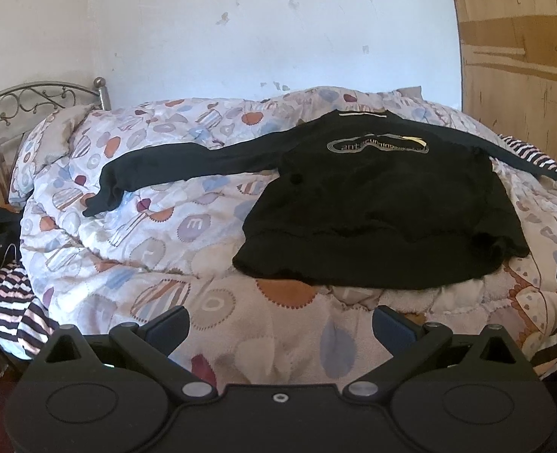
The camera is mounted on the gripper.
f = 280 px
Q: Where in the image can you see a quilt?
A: 134,213
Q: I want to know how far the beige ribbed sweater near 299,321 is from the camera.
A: I can't spot any beige ribbed sweater.
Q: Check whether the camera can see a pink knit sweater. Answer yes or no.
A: No
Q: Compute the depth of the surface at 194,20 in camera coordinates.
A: 1300 millimeters
